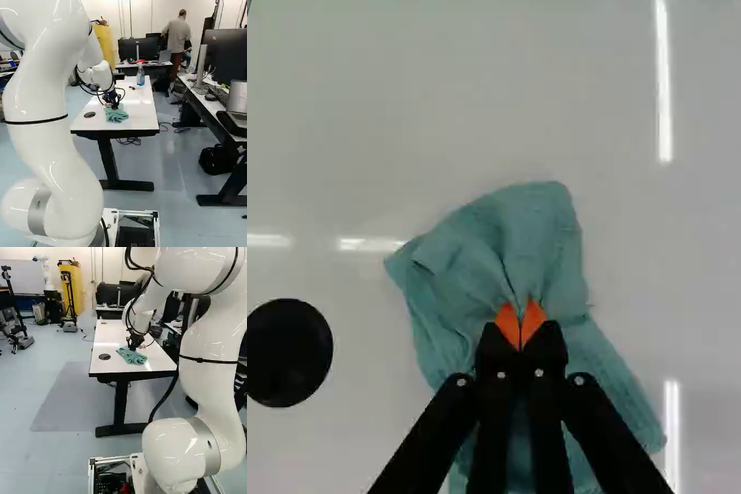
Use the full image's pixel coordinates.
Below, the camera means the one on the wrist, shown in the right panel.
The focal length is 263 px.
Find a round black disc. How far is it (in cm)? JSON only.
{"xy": [283, 352], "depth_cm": 21.6}
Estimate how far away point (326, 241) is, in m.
0.229
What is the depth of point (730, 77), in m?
0.244
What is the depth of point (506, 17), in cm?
25.4
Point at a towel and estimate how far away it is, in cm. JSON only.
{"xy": [530, 230], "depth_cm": 20.8}
